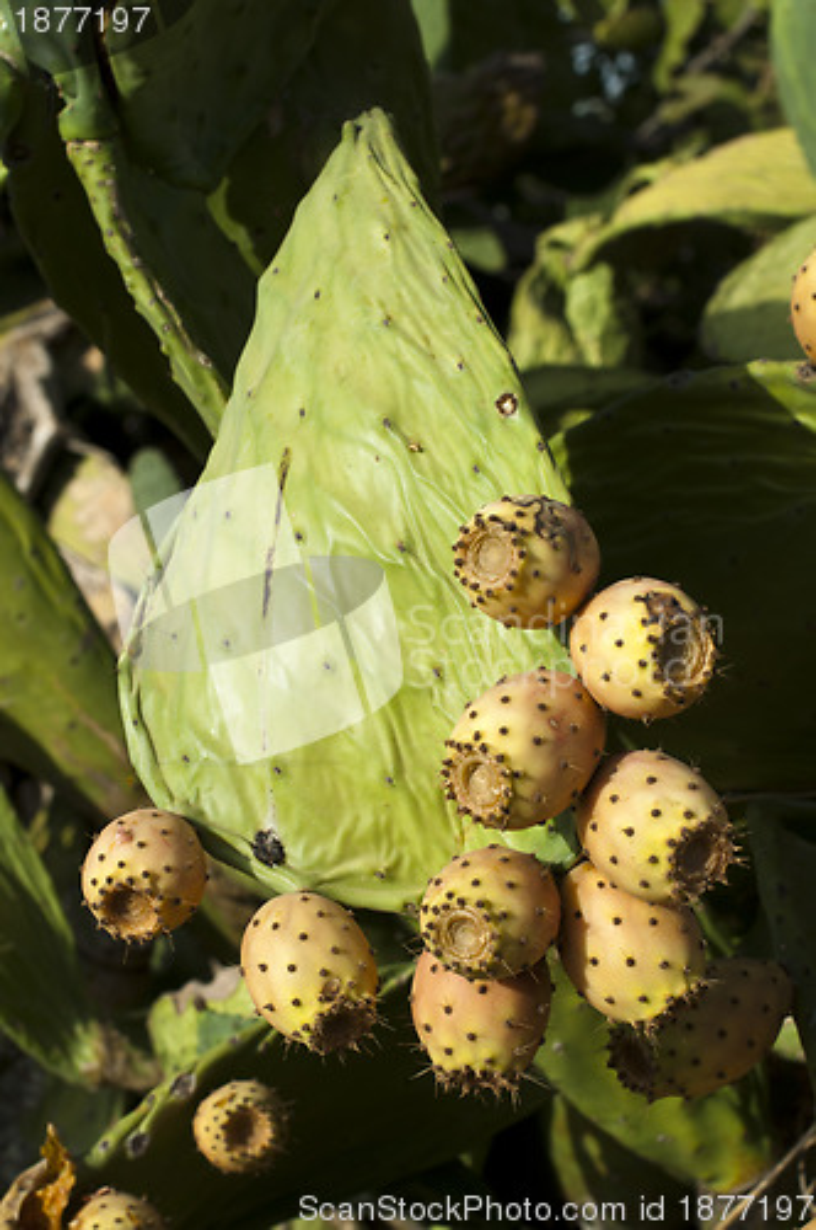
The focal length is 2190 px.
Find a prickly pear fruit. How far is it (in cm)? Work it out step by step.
Position in the image: (706, 1031)
Edges: (623, 1083), (787, 980)
Apparent size = √((787 - 623)² + (1083 - 980)²) = 194 px
Actual size ≈ 7.4 cm
Distance from the camera = focal length × actual size / apparent size = 2190 × 7.4 / 194 = 83.5 cm
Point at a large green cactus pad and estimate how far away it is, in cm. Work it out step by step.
Position in the image: (335, 554)
Edges: (291, 886), (387, 119)
Apparent size = √((387 - 291)² + (886 - 119)²) = 773 px
Actual size ≈ 28.5 cm
Distance from the camera = focal length × actual size / apparent size = 2190 × 28.5 / 773 = 80.7 cm
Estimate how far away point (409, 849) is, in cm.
79.7
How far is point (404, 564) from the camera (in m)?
0.79
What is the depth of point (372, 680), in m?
0.80
